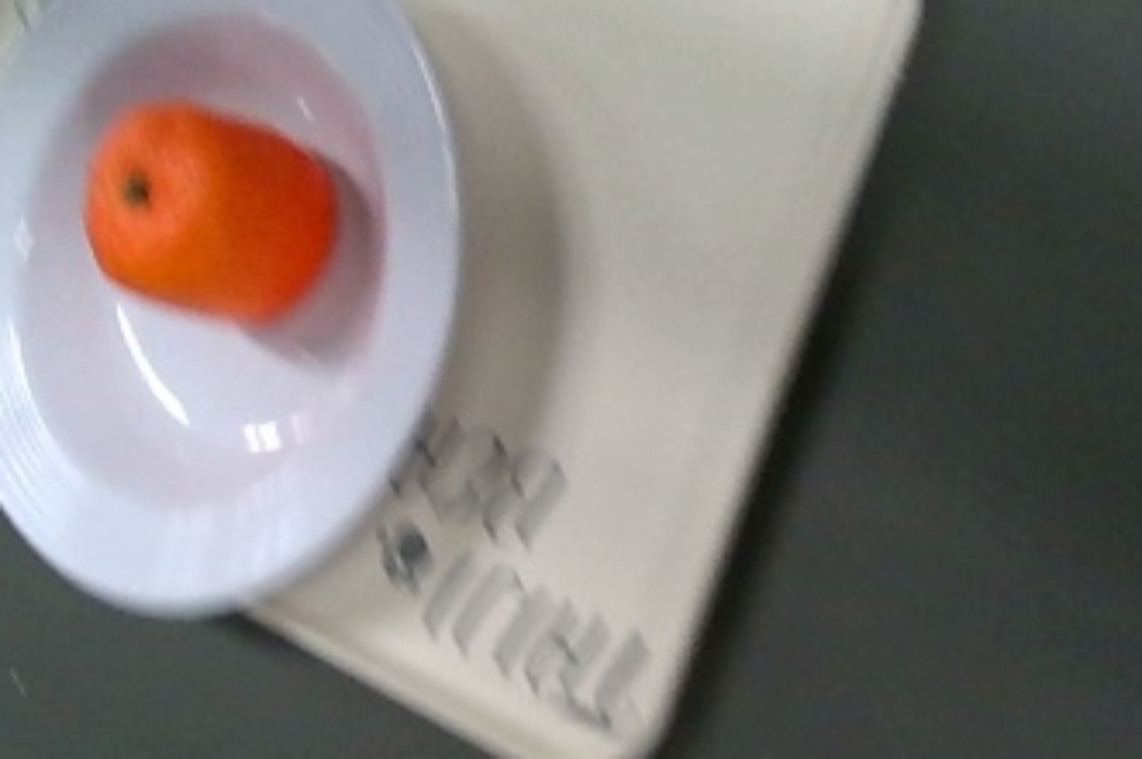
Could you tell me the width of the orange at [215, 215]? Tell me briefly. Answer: The real width of the orange at [215, 215] is roughly 7.5 cm.
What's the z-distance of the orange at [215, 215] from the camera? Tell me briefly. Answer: The z-distance from the camera to the orange at [215, 215] is 40.1 cm.
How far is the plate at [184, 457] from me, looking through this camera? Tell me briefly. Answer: The distance between the lens and the plate at [184, 457] is 45.8 cm.
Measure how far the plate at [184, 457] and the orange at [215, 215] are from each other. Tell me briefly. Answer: The orange at [215, 215] lies at a distance from the plate at [184, 457] of about 9.6 cm.
